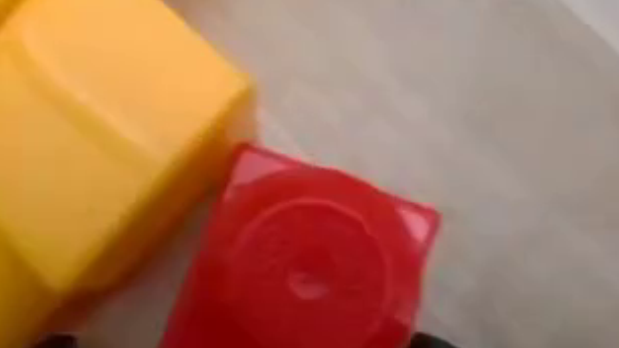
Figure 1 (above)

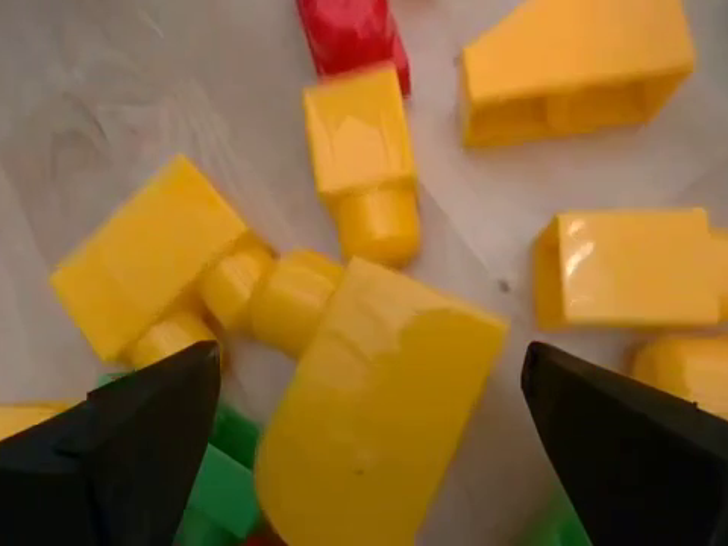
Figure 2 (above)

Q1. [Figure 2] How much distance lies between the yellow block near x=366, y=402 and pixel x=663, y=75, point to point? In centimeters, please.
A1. Roughly 12.7 centimeters in a straight line.

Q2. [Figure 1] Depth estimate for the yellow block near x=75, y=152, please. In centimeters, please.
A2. Close to 7.7 centimeters.

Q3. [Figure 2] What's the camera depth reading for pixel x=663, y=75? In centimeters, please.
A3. I'd say 14.7 centimeters.

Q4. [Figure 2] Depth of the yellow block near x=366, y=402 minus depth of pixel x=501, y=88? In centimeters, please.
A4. I'd say -4.3 centimeters.

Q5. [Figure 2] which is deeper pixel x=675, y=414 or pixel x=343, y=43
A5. Pixel x=343, y=43 is the more distant one.

